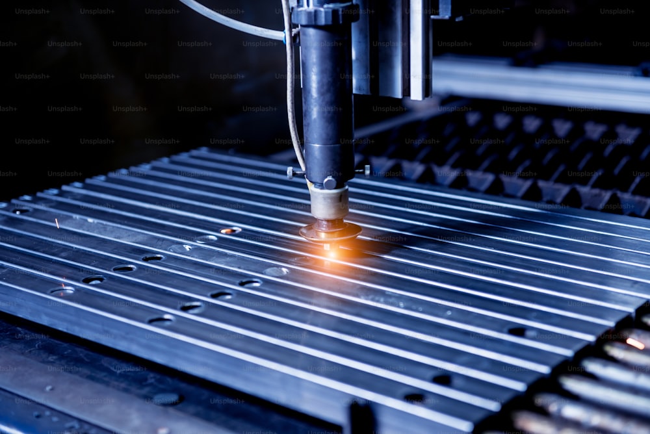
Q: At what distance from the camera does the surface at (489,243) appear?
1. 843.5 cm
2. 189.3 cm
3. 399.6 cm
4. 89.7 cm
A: 4
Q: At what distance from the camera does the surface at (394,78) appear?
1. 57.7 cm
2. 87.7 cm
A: 2
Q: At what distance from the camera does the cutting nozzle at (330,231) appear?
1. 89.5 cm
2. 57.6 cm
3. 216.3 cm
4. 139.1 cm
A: 1
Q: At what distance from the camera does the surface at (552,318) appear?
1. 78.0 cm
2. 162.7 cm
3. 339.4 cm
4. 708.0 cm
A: 1
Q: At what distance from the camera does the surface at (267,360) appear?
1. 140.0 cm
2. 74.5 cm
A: 2
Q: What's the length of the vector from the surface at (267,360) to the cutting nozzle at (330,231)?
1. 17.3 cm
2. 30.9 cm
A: 1
